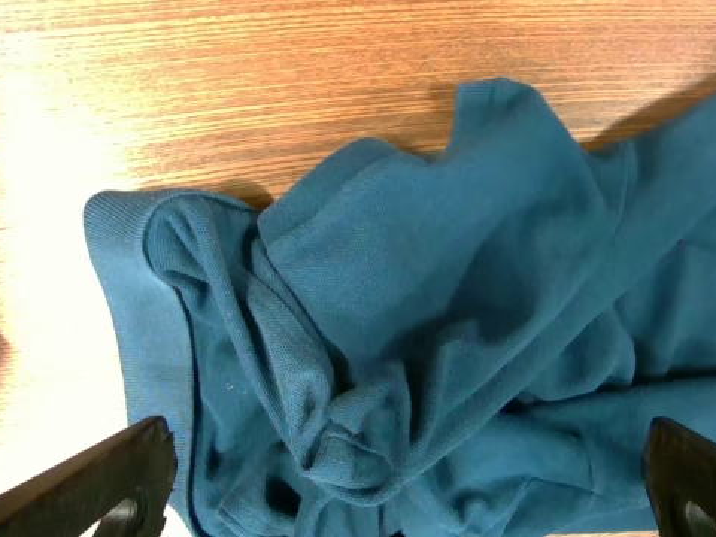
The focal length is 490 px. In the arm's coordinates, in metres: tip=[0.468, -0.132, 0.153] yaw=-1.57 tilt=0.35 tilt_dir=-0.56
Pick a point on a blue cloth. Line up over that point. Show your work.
Blue cloth: at (413, 343)
Spot straight below the gripper: (361, 312)
Offset right in the picture ~ 0.022 m
Offset up in the picture ~ -0.015 m
Picture right, in the arm's axes = (cos(yaw), sin(yaw)) = (cos(-1.57), sin(-1.57)) = (0.001, -1.000)
Picture up, in the arm's axes = (-sin(yaw), cos(yaw)) = (1.000, 0.001)
Move = offset right * picture right + offset up * picture up = 0.022 * (0.001, -1.000) + (-0.015) * (1.000, 0.001) = (-0.015, -0.022) m
Goal = tip + move = (0.468, -0.132) + (-0.015, -0.022) = (0.453, -0.154) m
Length of the move = sqrt((-0.015)**2 + (-0.022)**2) = 0.027 m
Already lined up (within 0.02 m)? 0.027 >= 0.02, so no
